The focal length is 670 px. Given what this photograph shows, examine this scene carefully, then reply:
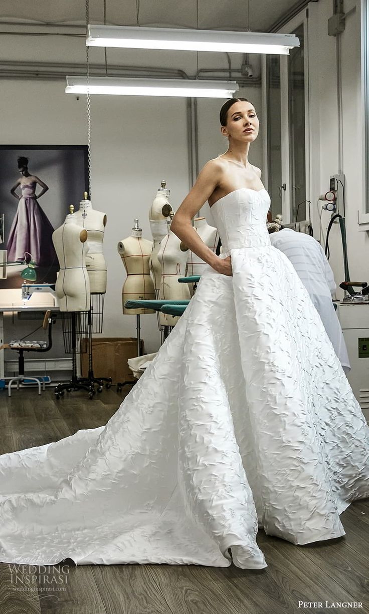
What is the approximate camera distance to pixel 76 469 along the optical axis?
2.71 m

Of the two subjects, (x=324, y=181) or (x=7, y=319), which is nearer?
(x=324, y=181)

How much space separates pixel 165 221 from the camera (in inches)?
265

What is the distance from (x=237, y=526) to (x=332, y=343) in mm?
1780

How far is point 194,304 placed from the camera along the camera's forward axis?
9.12ft

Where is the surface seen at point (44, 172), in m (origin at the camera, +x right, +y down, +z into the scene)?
(-1.65, -1.58, 7.86)

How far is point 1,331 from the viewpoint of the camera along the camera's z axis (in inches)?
281

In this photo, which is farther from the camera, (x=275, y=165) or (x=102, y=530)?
(x=275, y=165)

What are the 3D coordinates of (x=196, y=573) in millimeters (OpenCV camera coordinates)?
(39, 881, 2207)

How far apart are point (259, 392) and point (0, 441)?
245 centimetres

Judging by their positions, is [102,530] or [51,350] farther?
[51,350]

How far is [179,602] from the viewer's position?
200cm

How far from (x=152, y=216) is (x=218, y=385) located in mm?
4383

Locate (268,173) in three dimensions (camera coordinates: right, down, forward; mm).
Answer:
(1012, -1610, 8047)

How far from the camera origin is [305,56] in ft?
22.3

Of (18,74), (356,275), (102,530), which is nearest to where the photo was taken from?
(102,530)

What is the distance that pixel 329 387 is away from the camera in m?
2.87

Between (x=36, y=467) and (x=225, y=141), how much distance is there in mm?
6001

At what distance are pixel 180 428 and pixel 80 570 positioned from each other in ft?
1.95

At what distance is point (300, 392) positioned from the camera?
2551 millimetres

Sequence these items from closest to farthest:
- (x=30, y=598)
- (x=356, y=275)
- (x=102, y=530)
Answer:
(x=30, y=598)
(x=102, y=530)
(x=356, y=275)

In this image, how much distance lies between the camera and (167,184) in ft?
27.0

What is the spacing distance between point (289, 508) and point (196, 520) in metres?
0.36
